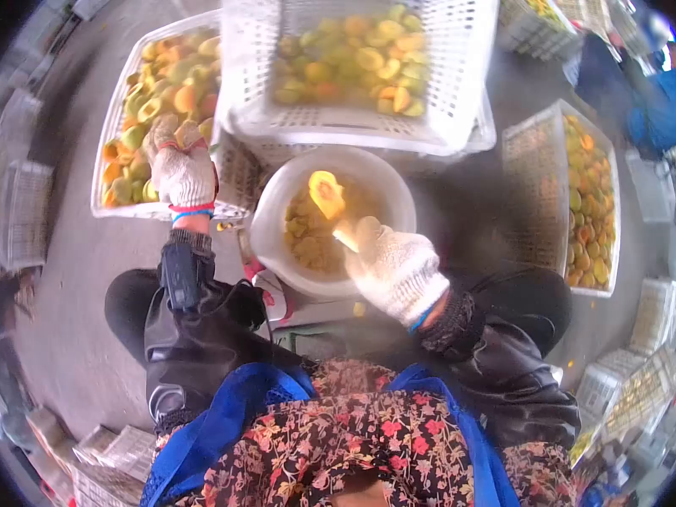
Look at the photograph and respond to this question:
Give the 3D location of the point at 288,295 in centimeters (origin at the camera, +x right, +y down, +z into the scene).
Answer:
(-13.2, 11.1, 67.8)

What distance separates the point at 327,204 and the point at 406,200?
22.8 cm

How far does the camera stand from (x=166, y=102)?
359mm

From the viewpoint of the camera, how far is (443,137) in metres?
0.37

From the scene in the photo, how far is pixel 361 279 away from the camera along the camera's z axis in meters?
0.29

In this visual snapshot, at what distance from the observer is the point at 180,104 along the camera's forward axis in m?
0.37

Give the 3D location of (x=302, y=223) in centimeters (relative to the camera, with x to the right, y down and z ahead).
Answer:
(-7.9, -6.8, 58.1)

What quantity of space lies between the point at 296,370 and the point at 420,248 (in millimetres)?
227

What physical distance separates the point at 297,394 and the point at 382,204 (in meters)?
0.41

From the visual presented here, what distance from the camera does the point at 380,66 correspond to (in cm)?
42.5

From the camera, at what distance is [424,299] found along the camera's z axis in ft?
0.85

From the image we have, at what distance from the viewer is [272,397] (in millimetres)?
269

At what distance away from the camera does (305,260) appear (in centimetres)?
59.6

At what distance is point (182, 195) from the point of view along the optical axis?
0.898 feet

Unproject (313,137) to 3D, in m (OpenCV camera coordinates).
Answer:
(-0.036, -0.169, 0.351)
